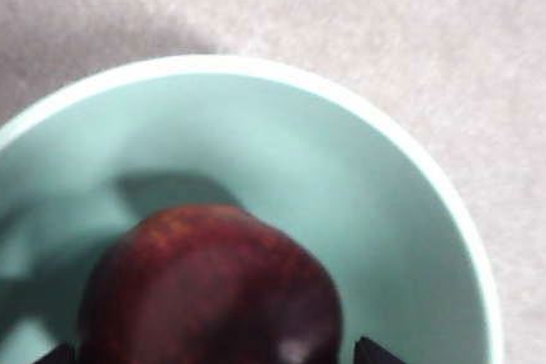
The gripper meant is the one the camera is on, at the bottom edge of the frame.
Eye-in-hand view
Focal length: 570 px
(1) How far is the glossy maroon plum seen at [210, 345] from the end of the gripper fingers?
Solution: The glossy maroon plum seen at [210, 345] is located 2.6 cm from the end effector's fingertips.
